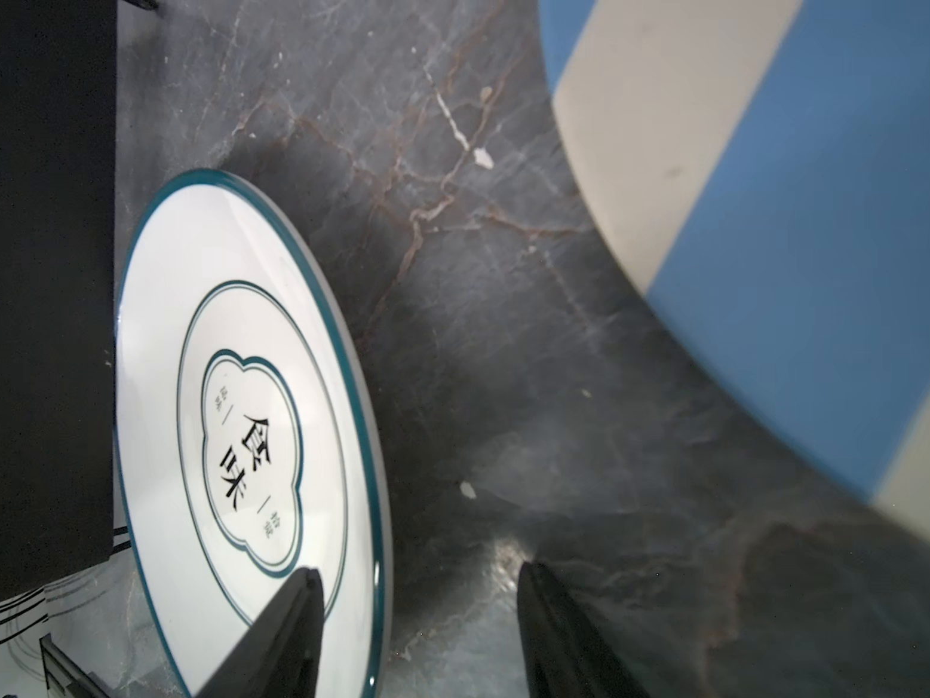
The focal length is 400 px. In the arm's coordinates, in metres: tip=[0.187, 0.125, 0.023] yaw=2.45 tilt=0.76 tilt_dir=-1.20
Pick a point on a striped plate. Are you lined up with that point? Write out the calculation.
Striped plate: at (789, 217)
Where the gripper would land if lowered straight down: (414, 586)
Offset right in the picture: about 0.060 m
Offset up in the picture: about 0.073 m
Picture right, in the arm's axes = (cos(yaw), sin(yaw)) = (cos(2.45), sin(2.45)) = (-0.770, 0.638)
Picture up, in the arm's axes = (-sin(yaw), cos(yaw)) = (-0.638, -0.770)
Move = offset right * picture right + offset up * picture up = 0.060 * (-0.770, 0.638) + 0.073 * (-0.638, -0.770) = (-0.093, -0.018) m
Target = tip + move = (0.187, 0.125) + (-0.093, -0.018) = (0.094, 0.107) m
Distance to move = sqrt((-0.093)^2 + (-0.018)^2) = 0.095 m
Lined up (within 0.02 m)? 0.095 >= 0.02, so no
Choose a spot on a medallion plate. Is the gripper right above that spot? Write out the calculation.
Medallion plate: at (243, 435)
Where the gripper would land if lowered straight down: (414, 586)
Offset right in the picture: about -0.097 m
Offset up in the picture: about 0.013 m
Picture right, in the arm's axes = (cos(yaw), sin(yaw)) = (cos(2.45), sin(2.45)) = (-0.770, 0.638)
Picture up, in the arm's axes = (-sin(yaw), cos(yaw)) = (-0.638, -0.770)
Move = offset right * picture right + offset up * picture up = -0.097 * (-0.770, 0.638) + 0.013 * (-0.638, -0.770) = (0.066, -0.072) m
Target = tip + move = (0.187, 0.125) + (0.066, -0.072) = (0.253, 0.053) m
Distance to move = sqrt(0.066^2 + (-0.072)^2) = 0.098 m
Lined up (within 0.02 m)? 0.098 >= 0.02, so no
